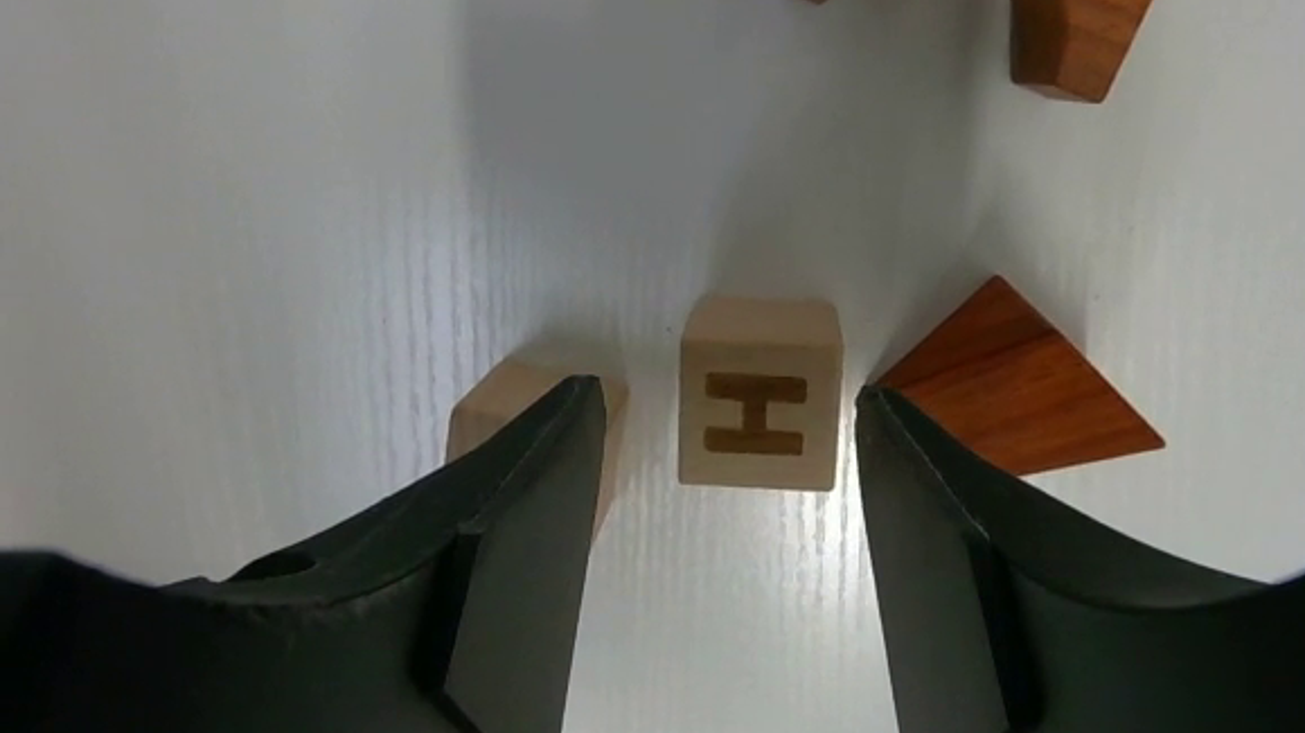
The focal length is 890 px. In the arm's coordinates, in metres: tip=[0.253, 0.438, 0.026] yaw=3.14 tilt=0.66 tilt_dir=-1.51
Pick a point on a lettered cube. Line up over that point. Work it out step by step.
Lettered cube: pixel (758, 359)
Spot straight below the gripper: (724, 387)
Gap right in the image ≈ 0.006 m
Gap up in the image ≈ 0.005 m
Image right, in the arm's axes = (cos(yaw), sin(yaw)) = (cos(3.14), sin(3.14)) = (-1.000, 0.002)
Image up, in the arm's axes = (-sin(yaw), cos(yaw)) = (-0.002, -1.000)
Move = gap right * image right + gap up * image up = 0.006 * (-1.000, 0.002) + 0.005 * (-0.002, -1.000) = (-0.006, -0.005) m
Goal = tip + move = (0.253, 0.438) + (-0.006, -0.005) = (0.247, 0.433) m
Distance to move = sqrt((-0.006)^2 + (-0.005)^2) = 0.008 m
Lined up to begin with (within 0.02 m)? 0.008 < 0.02, so yes
